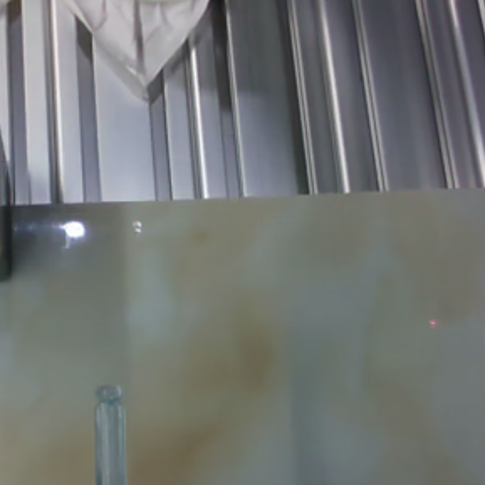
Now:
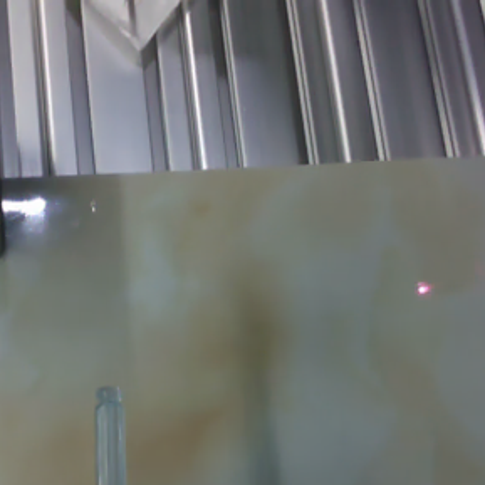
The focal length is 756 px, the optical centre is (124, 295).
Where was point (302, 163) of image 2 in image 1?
[302, 193]
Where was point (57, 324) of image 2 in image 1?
[59, 345]
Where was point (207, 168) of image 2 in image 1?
[208, 197]
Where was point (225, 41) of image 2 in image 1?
[230, 75]
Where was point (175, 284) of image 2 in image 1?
[173, 308]
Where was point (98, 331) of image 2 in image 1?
[98, 352]
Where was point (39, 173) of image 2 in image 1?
[47, 201]
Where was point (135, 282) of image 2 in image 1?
[135, 306]
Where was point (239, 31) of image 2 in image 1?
[243, 66]
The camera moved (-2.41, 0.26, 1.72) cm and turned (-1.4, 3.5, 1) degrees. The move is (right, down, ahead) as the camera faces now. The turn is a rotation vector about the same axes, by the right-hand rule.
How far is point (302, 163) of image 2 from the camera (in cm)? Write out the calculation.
In image 1: (302, 193)
Lens distortion: small
Without the rotation = (302, 193) rotated by (1.4, -3.5, -1) degrees = (253, 173)
Parallax in x = 253 − 302 = -49 px
Pixels from centre = 253 − 124 = 129 px
Depth = (focal length × move right − pixels from centre × move ahead) ÷ parallax = (756 × (-2.41) − 129 × 1.72) ÷ (-49) = (-1821.96 − 221.88) ÷ (-49) = -2043.84 ÷ (-49) = 41.7 cm
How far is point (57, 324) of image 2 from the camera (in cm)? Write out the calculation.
In image 1: (59, 345)
Lens distortion: small
Without the rotation = (59, 345) rotated by (1.4, -3.5, -1) degrees = (13, 328)
Parallax in x = 13 − 57 = -44 px
Pixels from centre = 13 − 124 = -111 px
Depth = (focal length × move right − pixels from centre × move ahead) ÷ parallax = (756 × (-2.41) − (-111) × 1.72) ÷ (-44) = (-1821.96 − (-190.92)) ÷ (-44) = -1631.04 ÷ (-44) = 37.1 cm
